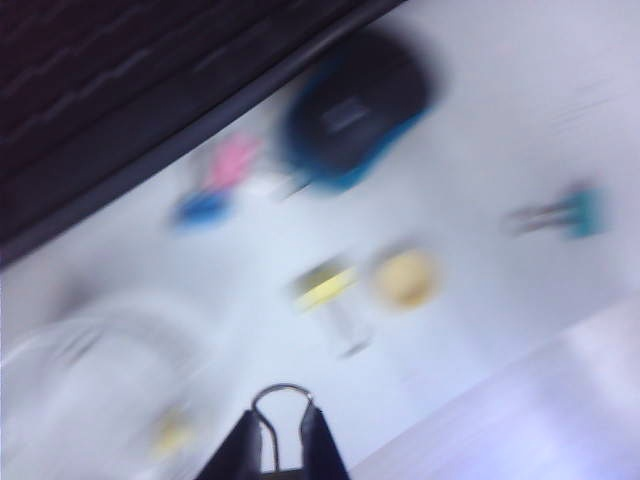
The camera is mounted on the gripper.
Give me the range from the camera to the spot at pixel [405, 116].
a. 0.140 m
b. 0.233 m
b
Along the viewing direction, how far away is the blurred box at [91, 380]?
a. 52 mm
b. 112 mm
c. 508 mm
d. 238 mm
d
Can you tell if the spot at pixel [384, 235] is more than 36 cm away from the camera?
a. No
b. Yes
a
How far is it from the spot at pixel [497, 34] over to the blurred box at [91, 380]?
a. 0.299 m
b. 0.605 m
a
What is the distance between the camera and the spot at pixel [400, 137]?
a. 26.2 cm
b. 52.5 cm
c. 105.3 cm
a
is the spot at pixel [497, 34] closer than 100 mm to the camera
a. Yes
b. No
b
